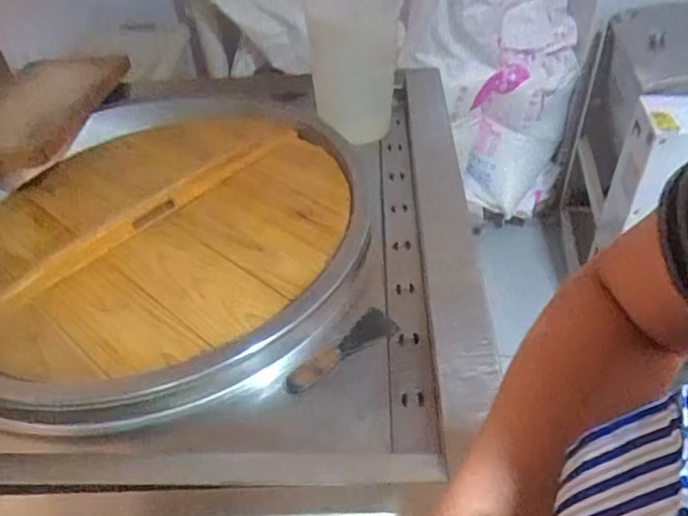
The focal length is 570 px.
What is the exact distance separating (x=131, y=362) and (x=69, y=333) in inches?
5.03

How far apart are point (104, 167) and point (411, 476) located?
868 millimetres

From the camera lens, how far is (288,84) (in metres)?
1.453

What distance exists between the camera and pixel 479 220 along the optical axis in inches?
86.19

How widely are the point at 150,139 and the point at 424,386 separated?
2.537 ft

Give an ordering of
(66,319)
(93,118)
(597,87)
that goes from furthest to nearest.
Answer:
(597,87)
(93,118)
(66,319)

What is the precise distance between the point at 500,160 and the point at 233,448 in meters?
1.719

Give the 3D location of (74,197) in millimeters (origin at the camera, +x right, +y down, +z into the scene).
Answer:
(-524, -117, 1111)

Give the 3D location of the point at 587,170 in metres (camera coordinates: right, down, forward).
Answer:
(0.904, -0.323, 2.134)

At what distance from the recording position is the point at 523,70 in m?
2.097

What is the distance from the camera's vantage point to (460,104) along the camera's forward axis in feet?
6.579

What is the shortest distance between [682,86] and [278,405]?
1.278 meters

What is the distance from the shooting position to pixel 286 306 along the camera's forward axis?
81.8 centimetres

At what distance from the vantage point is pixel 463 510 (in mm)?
305

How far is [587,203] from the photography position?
2.183 meters

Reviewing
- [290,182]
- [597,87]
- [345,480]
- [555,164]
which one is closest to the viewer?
[345,480]

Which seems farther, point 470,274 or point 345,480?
point 470,274

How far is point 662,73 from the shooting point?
161.0cm

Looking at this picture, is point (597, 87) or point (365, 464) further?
point (597, 87)

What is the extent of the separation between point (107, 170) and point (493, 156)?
57.13 inches

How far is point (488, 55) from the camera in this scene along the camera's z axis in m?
1.997

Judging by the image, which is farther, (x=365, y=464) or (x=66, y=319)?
(x=66, y=319)

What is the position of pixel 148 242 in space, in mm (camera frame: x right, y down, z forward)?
(-326, -25, 955)
